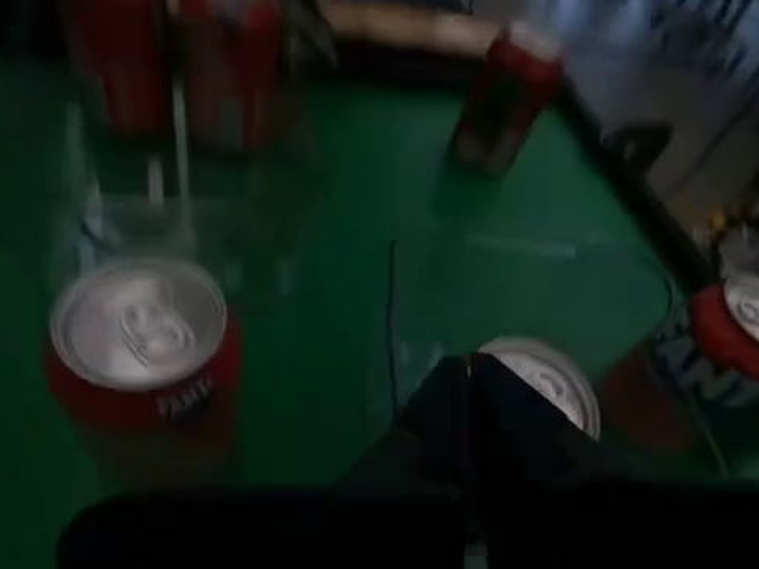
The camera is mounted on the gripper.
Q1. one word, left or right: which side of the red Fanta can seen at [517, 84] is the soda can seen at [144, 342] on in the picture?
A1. Left.

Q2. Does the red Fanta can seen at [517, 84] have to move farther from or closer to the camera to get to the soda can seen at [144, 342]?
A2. Closer.

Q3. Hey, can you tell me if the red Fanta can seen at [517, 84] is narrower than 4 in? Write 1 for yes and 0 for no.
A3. 1

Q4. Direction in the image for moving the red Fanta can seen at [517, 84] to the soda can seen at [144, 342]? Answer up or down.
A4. Down.

